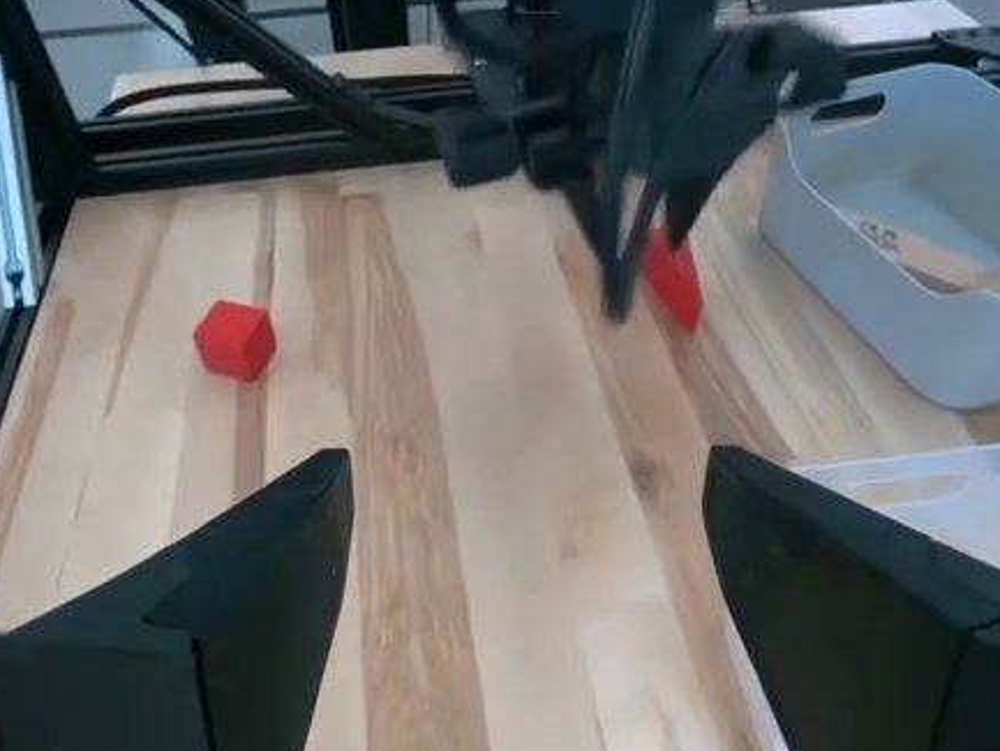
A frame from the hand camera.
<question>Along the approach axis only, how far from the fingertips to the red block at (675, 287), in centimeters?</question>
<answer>Approx. 31.6cm</answer>
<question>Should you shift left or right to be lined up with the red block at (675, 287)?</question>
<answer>Right</answer>
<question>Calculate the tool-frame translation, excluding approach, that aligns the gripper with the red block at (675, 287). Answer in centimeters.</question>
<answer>11.1cm right; 5.9cm down</answer>
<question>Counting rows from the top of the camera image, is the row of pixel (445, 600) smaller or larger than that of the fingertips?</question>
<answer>Larger</answer>
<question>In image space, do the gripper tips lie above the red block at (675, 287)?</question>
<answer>No</answer>
